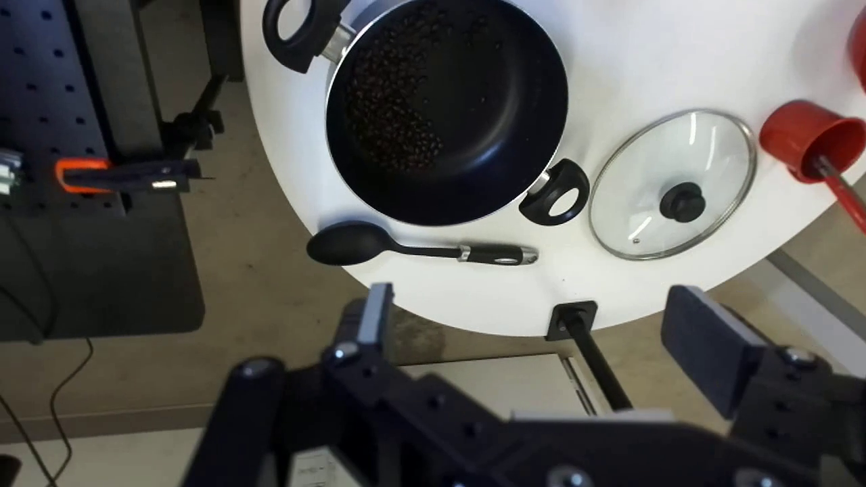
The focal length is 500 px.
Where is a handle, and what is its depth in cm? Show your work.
Position in the image: (566, 174)
Edge pixels: (537, 223), (581, 169)
Span in pixels = √((581 − 537)² + (223 − 169)²) = 70 px
Physical span ≈ 8.6 cm
Distance from the camera = focal length × physical span / span in pixels = 500 × 8.6 / 70 = 61.4 cm
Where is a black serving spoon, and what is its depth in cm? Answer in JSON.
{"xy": [350, 242], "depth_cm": 67.7}
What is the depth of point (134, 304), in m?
0.514
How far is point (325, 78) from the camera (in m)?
0.555
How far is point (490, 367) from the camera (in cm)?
213.2
